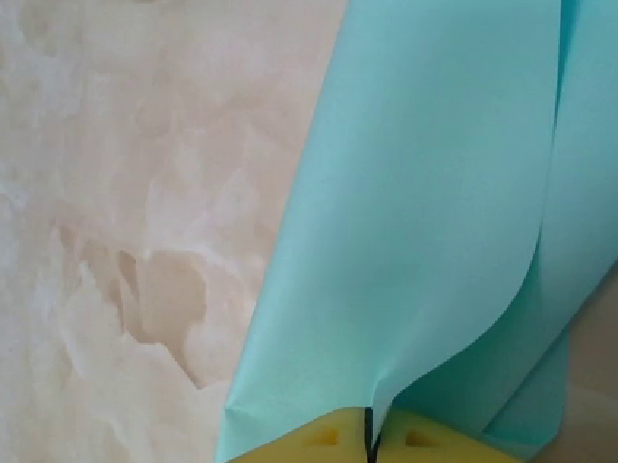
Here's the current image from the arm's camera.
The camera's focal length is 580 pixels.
- How far away does the folded paper at (x=459, y=159) sit from the point where this was shot? Spell it out.
- Eight centimetres.
- Which is nearest the camera out of the point at (x=224, y=0) and the point at (x=322, y=192)?
- The point at (x=322, y=192).
- If I'm looking through this camera, how far away is the point at (x=120, y=398)? Spell it out.
- Sixteen centimetres.
- How big is the depth gap between the point at (x=235, y=297) and the point at (x=485, y=275)? Spell it out.
- Four centimetres.
- Let me check the distance from the point at (x=129, y=323) to the point at (x=235, y=297). Spell it out.
- Five centimetres.
- Can you tell how far the point at (x=596, y=300) is from the camera? Spell it out.
- Seven centimetres.
